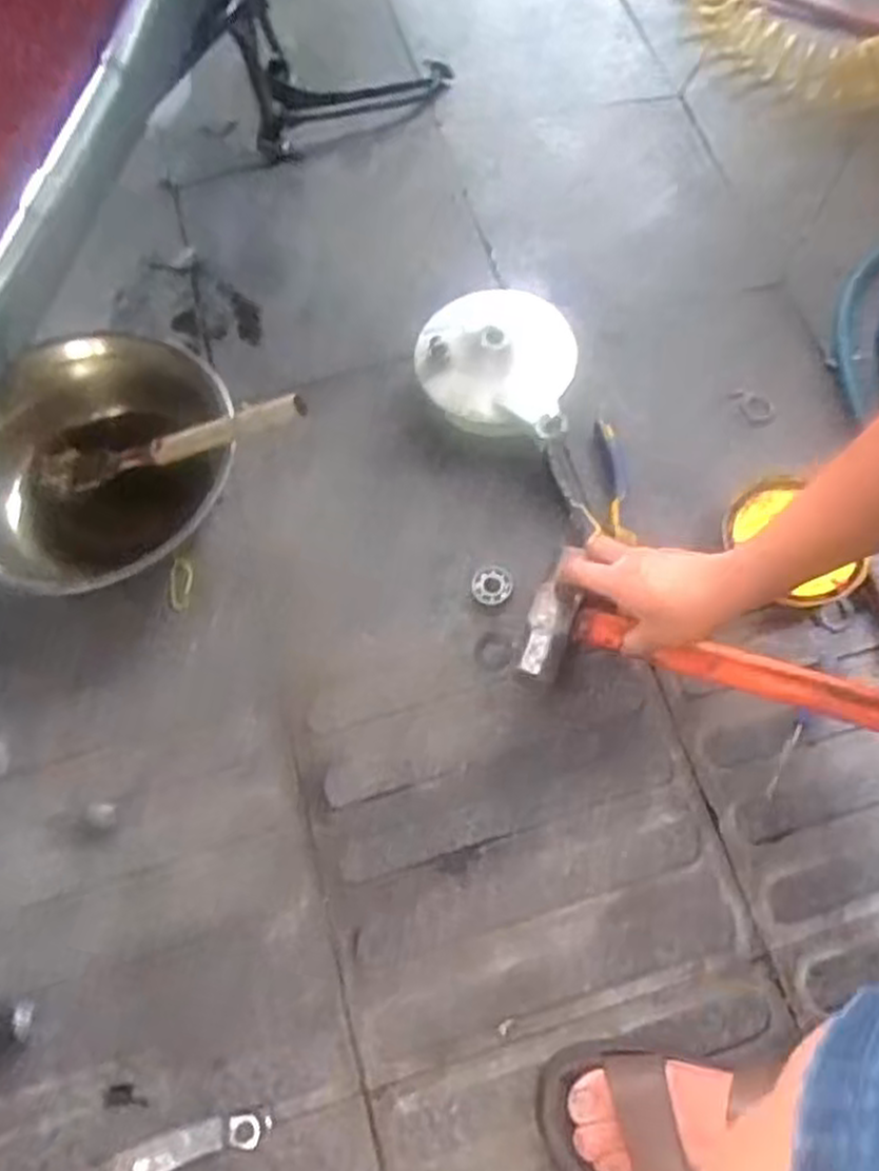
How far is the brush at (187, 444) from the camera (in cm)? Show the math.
Edges: (35, 479), (305, 413)
Physical span across the line of sight ≈ 23.4 cm
Apparent span = √((305 − 35)² + (479 − 413)²) = 278 px
Focal length ≈ 840 px
Distance = focal length × physical span / apparent span = 840 × 23.4 / 278 = 70.7 cm
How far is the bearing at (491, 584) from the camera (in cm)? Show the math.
Edges: (469, 587), (513, 587)
Physical span across the line of sight ≈ 3.8 cm
Apparent span = 513 − 469 = 44 px
Distance = focal length × physical span / apparent span = 840 × 3.8 / 44 = 72.5 cm
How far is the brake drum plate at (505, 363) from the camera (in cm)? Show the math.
Edges: (413, 363), (577, 363)
Physical span across the line of sight ≈ 15.1 cm
Apparent span = 577 − 413 = 164 px
Distance = focal length × physical span / apparent span = 840 × 15.1 / 164 = 77.3 cm
